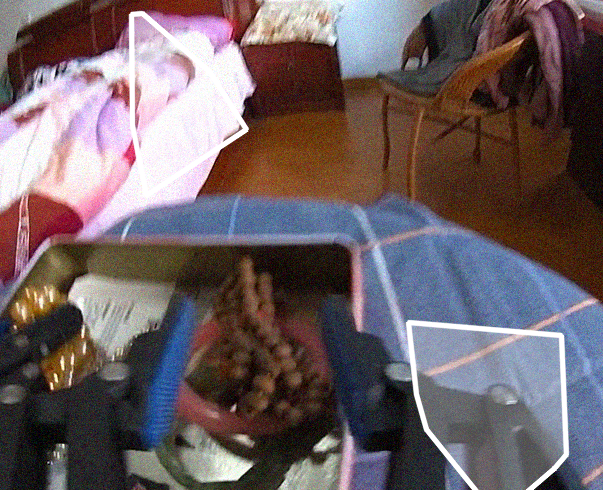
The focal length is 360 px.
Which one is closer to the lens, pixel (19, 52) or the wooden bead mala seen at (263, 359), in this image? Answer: The wooden bead mala seen at (263, 359).
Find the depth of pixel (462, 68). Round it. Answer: 0.75 m.
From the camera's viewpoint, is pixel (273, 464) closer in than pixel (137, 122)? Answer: Yes.
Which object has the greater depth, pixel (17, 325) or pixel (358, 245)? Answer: Pixel (358, 245).
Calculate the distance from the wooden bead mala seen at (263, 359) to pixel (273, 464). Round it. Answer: 0.05 m.
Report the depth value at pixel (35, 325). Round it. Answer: 0.12 m.
